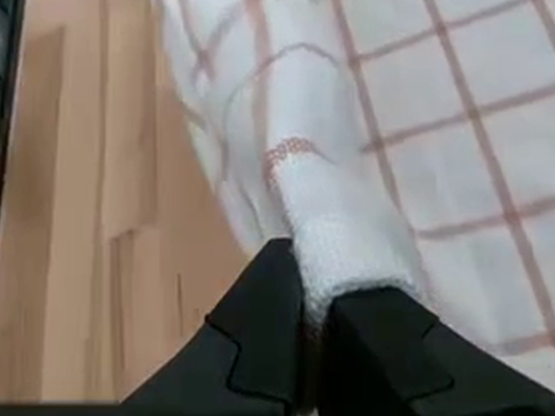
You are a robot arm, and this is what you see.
Question: Estimate how far from the lens pixel (124, 196) is. Answer in inches. No need to be exact. Tell me briefly.
Answer: Roughly 17 inches from the viewpoint.

Question: Farther one, pixel (422, 307) or pixel (367, 26)? Tell me briefly.
Answer: Pixel (367, 26) sits farther back.

Question: How far off is pixel (528, 206) from whoever took this picture? Answer in inches. No need to be exact. Tell me briefly.
Answer: 13 inches.

